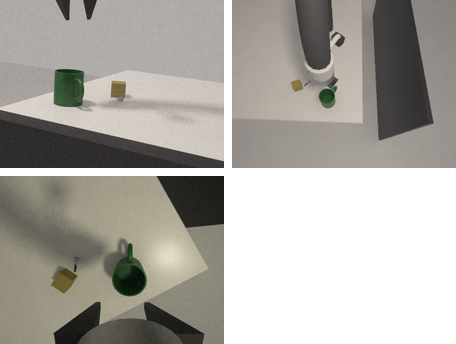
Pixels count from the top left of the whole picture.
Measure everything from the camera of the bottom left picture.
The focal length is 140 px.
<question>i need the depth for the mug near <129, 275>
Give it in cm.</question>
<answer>34.3 cm</answer>
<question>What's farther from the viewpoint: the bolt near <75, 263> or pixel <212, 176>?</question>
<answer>pixel <212, 176></answer>
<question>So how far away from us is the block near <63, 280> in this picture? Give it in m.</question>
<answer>0.329 m</answer>
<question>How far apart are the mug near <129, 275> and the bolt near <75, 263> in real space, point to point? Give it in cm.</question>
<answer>13.9 cm</answer>
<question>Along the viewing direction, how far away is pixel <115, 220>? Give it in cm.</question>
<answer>32.5 cm</answer>
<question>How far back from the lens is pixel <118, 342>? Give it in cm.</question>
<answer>6.3 cm</answer>
